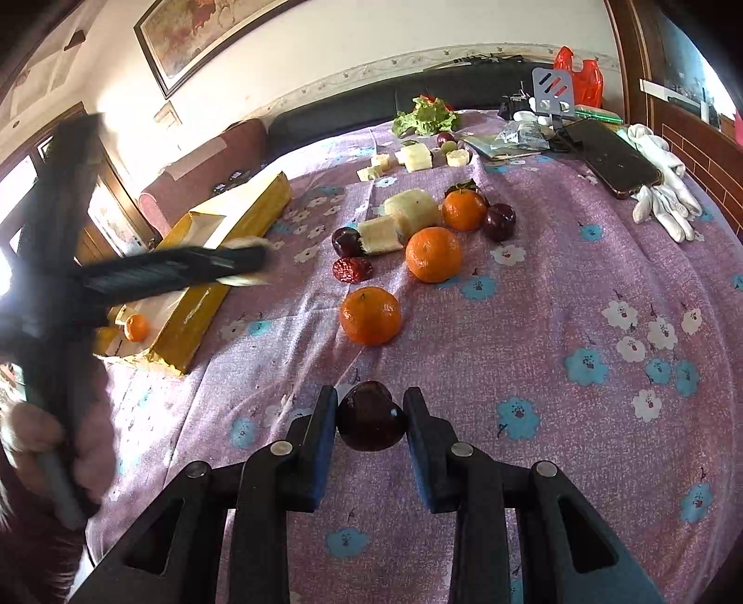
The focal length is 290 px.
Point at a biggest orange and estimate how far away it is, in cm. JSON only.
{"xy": [370, 313], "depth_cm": 15.1}
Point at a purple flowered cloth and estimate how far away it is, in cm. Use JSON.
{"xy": [586, 344], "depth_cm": 12.0}
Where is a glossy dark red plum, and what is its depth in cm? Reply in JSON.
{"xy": [370, 422], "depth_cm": 10.1}
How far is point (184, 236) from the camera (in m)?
0.417
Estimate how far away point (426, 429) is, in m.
0.088
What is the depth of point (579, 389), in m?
0.108
